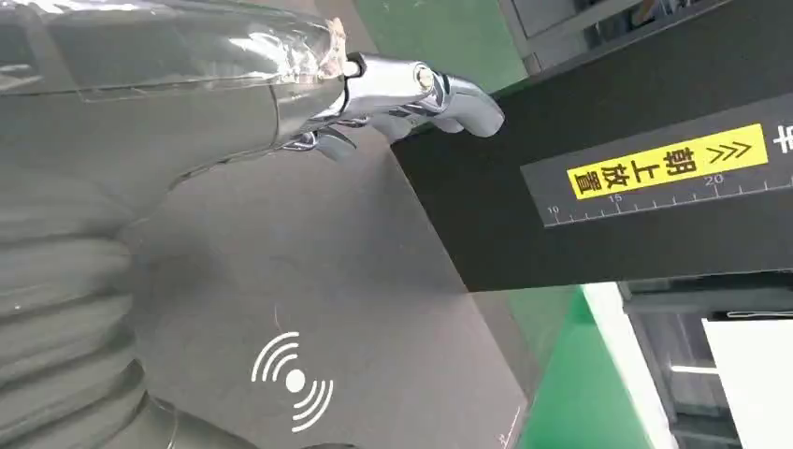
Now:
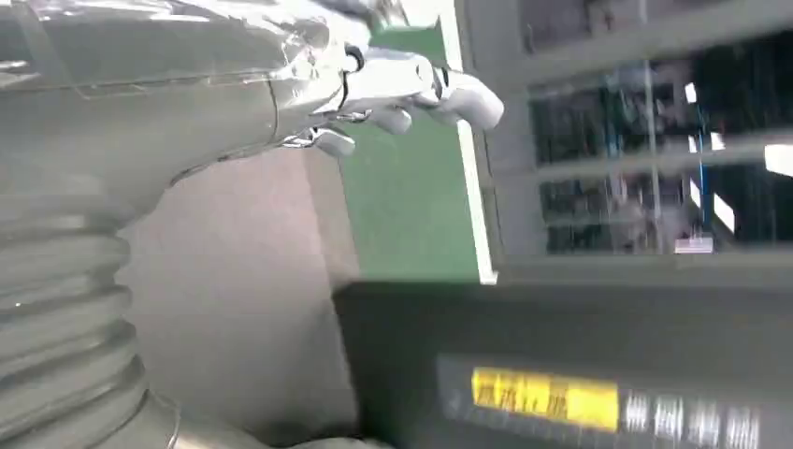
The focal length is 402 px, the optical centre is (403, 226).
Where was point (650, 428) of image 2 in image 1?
out of view
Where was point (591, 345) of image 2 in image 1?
[714, 68]
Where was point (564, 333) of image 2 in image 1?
[673, 68]
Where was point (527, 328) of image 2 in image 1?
[623, 84]
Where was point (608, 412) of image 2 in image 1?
[750, 146]
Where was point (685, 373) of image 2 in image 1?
out of view
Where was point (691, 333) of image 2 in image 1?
out of view
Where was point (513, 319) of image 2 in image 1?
[603, 79]
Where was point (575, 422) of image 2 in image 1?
[706, 176]
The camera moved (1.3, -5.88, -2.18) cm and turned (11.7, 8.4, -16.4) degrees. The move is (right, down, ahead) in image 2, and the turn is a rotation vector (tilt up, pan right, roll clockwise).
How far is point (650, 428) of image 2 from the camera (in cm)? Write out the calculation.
Same point in image 1: out of view, so can't triangulate
Depth ~ 20.8 cm
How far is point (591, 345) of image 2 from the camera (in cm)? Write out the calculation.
Same point in image 1: (714, 68)
Lens distortion: small
Corrected for the turn = (714, 68) rotated by (-11.7, -8.4, 16.4) degrees = (637, 239)
Shift in y = 239 - 345 = -106 px
Pixels from centre = 239 - 226 = 13 px
Depth = (focal length * move down - pixels from centre * move ahead) / shift = (402 * (-5.88) - 13 * (-2.18)) / (-106) = (-2363.76 - (-28.34)) / (-106) = -2335.42 / (-106) = 22.0 cm
